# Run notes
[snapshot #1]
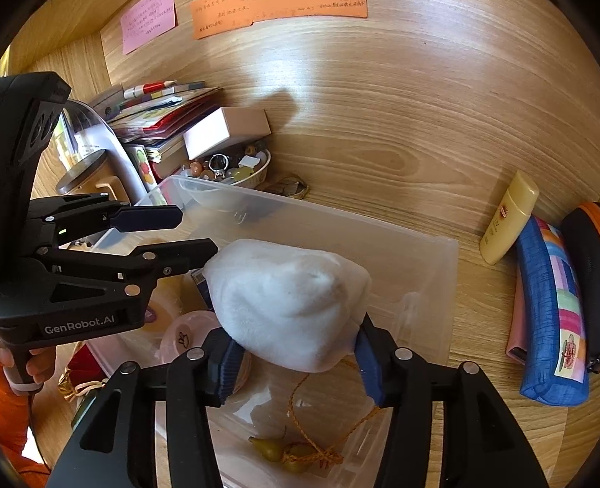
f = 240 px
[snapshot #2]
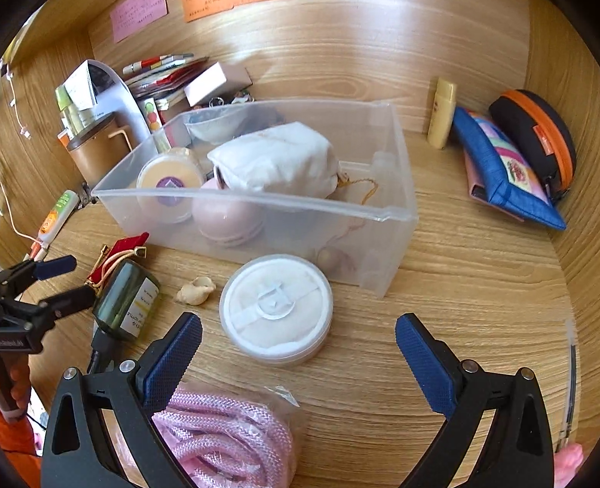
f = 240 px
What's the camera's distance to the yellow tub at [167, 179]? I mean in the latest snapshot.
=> Roughly 0.180 m.
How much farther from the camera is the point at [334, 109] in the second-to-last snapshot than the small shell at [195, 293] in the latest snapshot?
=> 0.064 m.
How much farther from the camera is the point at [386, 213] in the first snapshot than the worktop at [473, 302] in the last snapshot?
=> 0.119 m.
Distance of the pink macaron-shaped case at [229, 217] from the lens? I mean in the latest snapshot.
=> Roughly 0.132 m.
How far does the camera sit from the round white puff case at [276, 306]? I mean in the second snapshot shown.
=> Roughly 0.119 m.
